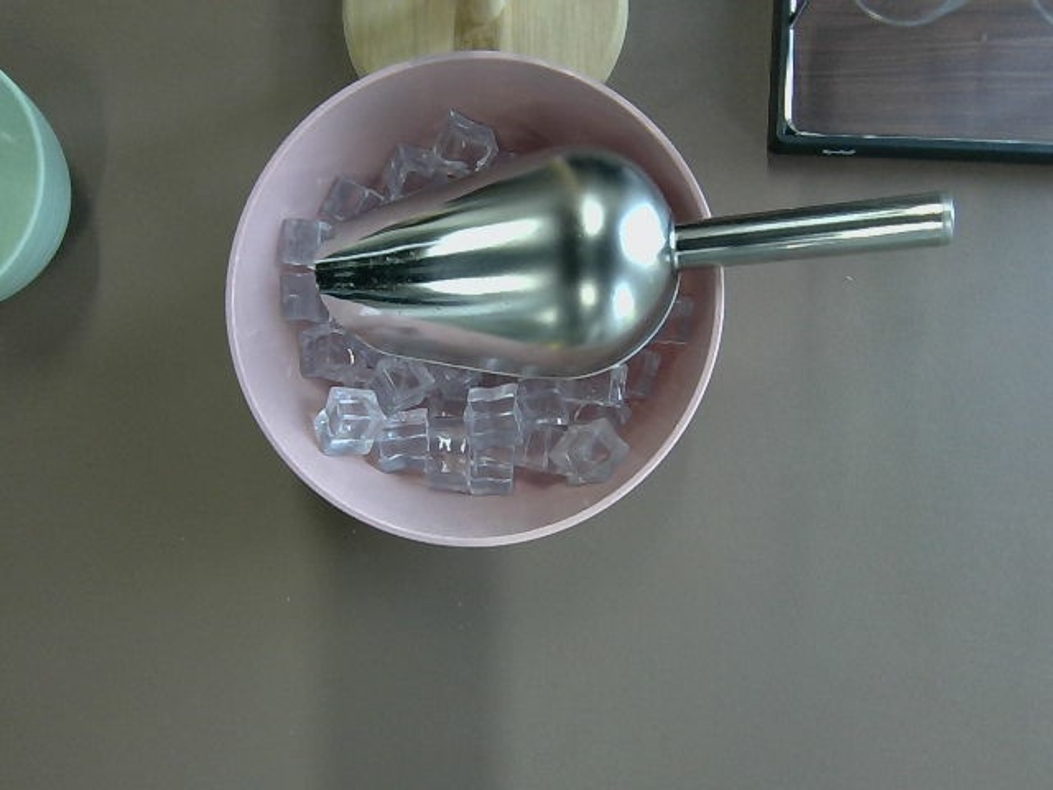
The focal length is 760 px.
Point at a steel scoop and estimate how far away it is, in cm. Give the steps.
Pixel: (538, 267)
Edges: (603, 152), (661, 322)
Size in pixels = √((661 - 603)² + (322 - 152)²) = 180 px
True size ≈ 6.9 cm
Distance = focal length · true size / size in pixels = 760 · 6.9 / 180 = 29.1 cm
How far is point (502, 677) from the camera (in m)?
0.393
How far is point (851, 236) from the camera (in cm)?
27.1
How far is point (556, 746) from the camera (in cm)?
39.0
